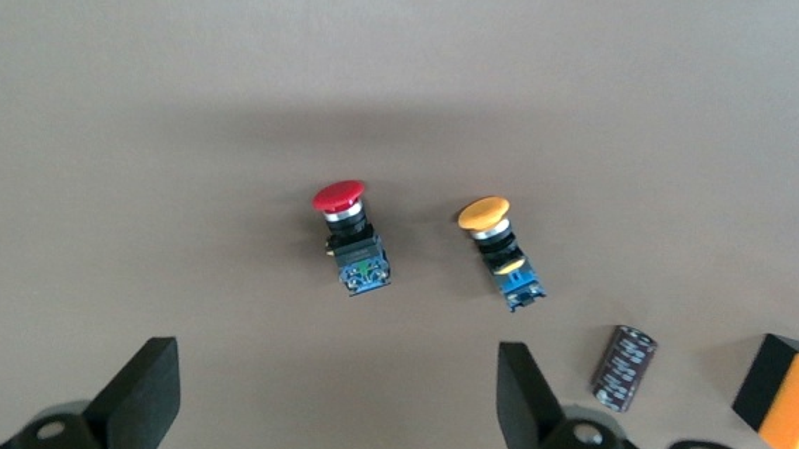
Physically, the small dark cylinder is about 6 centimetres in length.
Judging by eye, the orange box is 42 centimetres from the camera.
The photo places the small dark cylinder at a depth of 42 centimetres.
